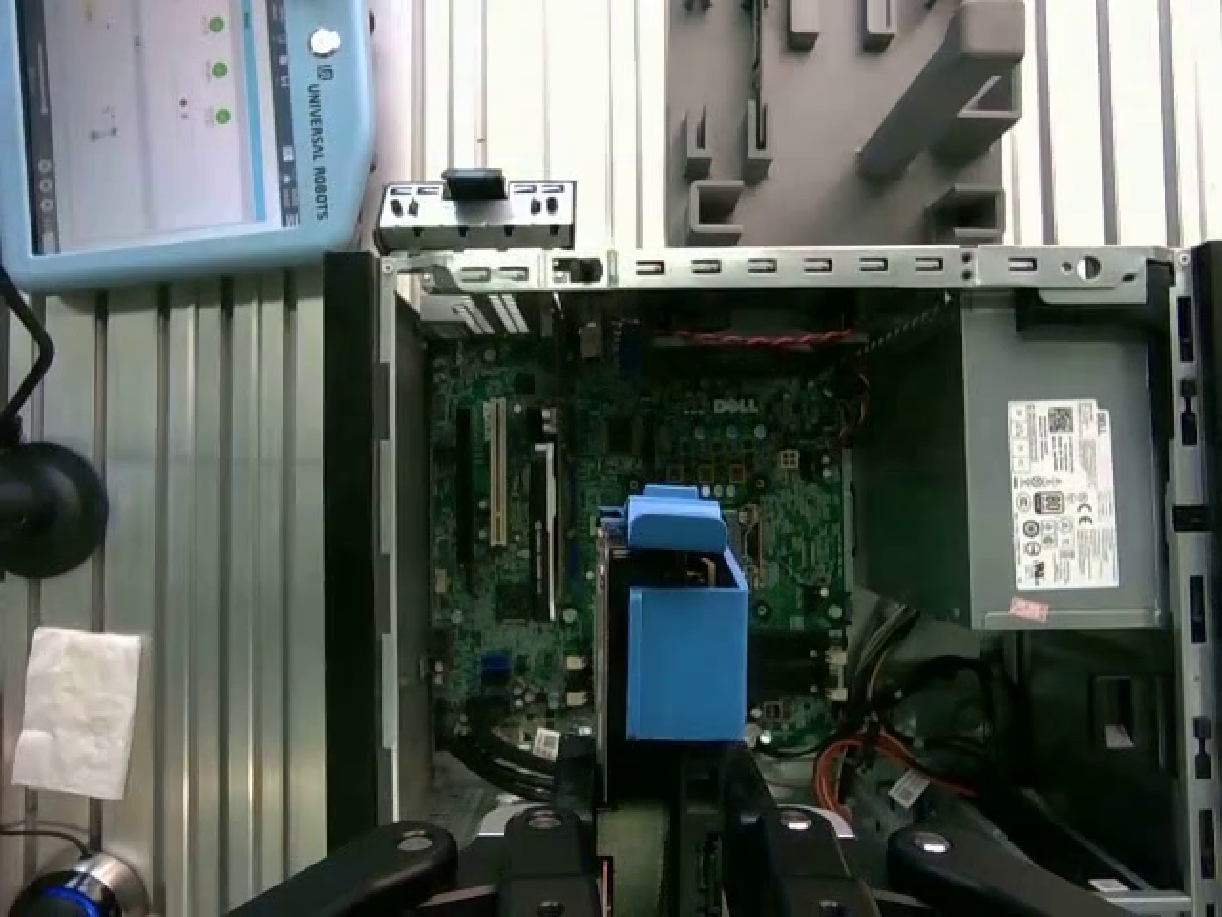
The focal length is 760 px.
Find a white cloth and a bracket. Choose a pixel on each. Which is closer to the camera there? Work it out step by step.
White cloth: pixel (77, 713), depth ≈ 45.4 cm
Bracket: pixel (686, 652), depth ≈ 12.6 cm
Compare the depths: 12.6 < 45.4
Closer: bracket
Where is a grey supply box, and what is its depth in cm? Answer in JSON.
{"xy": [1041, 480], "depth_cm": 30.7}
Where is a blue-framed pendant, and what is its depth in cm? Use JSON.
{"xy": [174, 134], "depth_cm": 44.3}
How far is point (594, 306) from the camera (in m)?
0.346
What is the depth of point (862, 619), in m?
0.453
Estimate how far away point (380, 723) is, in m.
0.294
